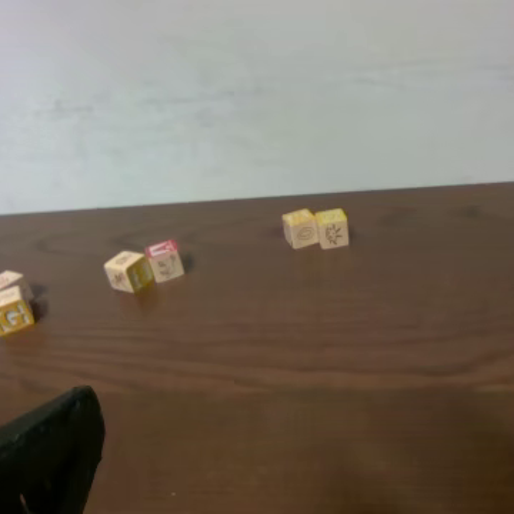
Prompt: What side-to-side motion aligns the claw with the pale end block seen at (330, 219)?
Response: right 0.3 in

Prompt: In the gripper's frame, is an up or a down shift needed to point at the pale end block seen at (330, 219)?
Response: down

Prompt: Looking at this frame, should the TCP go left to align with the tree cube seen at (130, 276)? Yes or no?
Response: yes

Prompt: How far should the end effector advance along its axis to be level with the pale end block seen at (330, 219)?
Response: roughly 14.9 in

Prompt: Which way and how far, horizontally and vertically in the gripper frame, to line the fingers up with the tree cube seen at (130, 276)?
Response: left 7.3 in and down 5.2 in

